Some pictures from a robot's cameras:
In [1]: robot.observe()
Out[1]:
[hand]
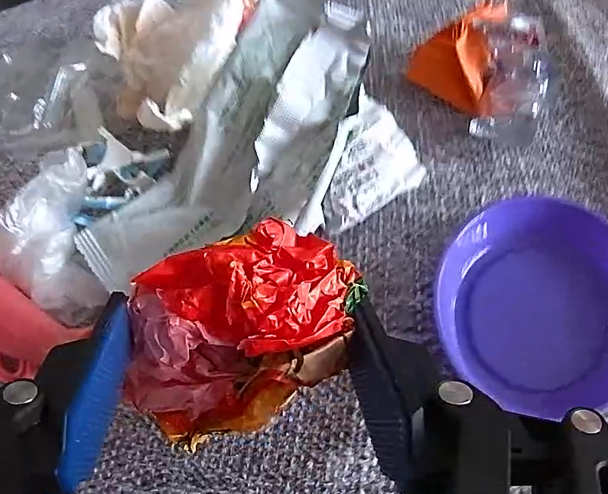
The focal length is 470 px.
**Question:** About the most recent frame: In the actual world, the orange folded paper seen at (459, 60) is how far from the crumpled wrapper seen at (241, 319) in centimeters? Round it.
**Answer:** That's roughly 14 cm.

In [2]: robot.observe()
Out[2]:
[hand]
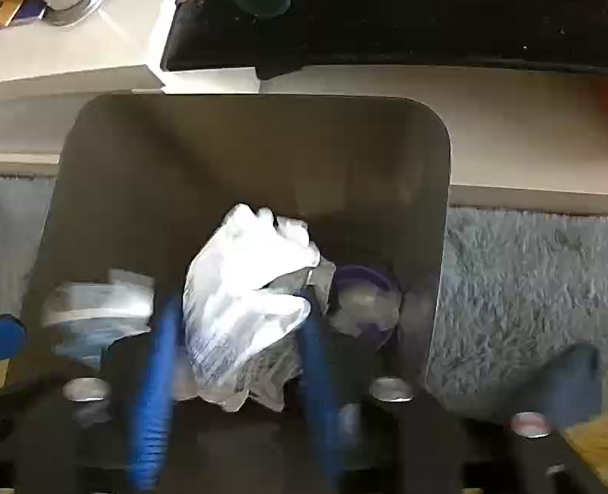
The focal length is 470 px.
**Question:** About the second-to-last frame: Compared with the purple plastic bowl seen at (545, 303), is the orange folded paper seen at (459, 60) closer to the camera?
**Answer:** no

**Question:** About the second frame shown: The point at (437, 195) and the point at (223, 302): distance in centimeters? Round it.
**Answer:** Roughly 11 cm in a straight line.

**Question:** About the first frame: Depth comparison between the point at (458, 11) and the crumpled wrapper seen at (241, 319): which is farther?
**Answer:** The point at (458, 11), I'd say.

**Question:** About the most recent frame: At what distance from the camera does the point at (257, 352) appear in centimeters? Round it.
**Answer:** Close to 10 cm.

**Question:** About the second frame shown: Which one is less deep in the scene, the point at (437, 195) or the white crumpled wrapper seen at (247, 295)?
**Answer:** It looks like the white crumpled wrapper seen at (247, 295) is nearer.

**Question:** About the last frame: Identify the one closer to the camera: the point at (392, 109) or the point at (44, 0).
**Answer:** The closer one is the point at (392, 109).

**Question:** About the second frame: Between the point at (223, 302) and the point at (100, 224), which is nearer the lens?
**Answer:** The point at (223, 302) is closer.

